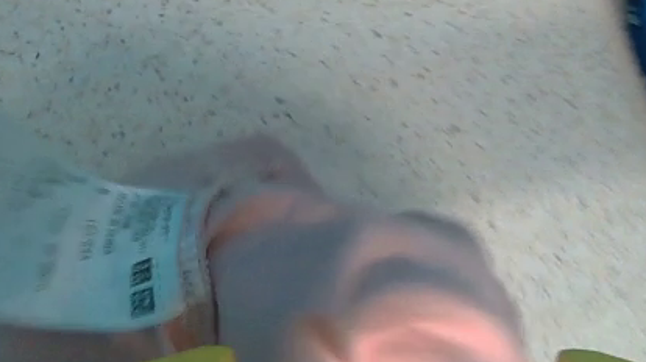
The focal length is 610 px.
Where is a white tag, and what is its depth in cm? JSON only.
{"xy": [91, 253], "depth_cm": 26.4}
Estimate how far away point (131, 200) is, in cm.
28.1
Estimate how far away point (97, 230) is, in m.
0.27
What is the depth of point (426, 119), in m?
0.37
